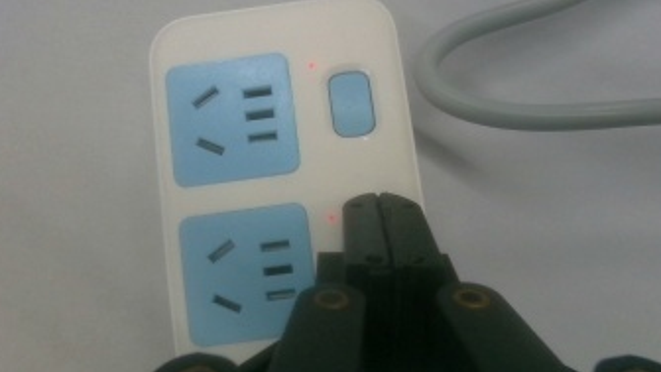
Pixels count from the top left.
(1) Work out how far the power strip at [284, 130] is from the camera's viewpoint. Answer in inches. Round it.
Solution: 5
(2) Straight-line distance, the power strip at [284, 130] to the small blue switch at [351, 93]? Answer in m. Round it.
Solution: 0.02
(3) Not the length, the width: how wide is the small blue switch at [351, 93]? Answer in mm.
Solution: 11
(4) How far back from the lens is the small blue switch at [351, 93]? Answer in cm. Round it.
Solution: 12
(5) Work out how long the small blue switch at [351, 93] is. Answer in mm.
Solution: 18
